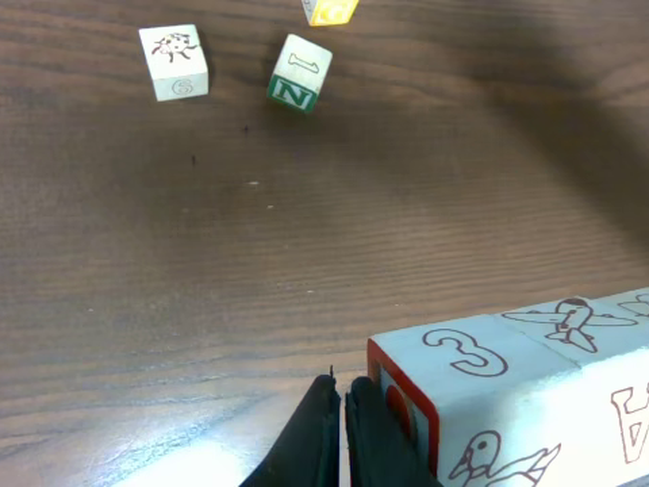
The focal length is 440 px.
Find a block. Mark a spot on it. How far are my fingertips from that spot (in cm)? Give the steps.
Where the fingertips would meet: at (342, 400), depth: about 9.5 cm
Block: at (172, 42), depth: about 24.1 cm
Forward = object depth - fingertip depth = 24.1 - 9.5 = 14.6 cm
Right of the fingertips: about -9.5 cm
Down from the fingertips: about -14.5 cm
Total distance = sqrt(forward^2 + right^2 + down^2) = sqrt(14.6^2 + (-9.5)^2 + (-14.5)^2) = 22.7 cm
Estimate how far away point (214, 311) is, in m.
0.256
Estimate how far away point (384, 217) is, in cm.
29.8
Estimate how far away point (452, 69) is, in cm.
33.4
